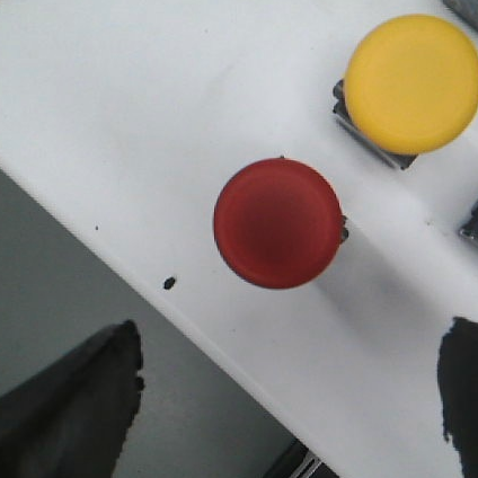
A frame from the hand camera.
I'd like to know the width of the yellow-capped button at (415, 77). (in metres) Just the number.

0.038

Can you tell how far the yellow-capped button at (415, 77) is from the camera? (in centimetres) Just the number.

15.4

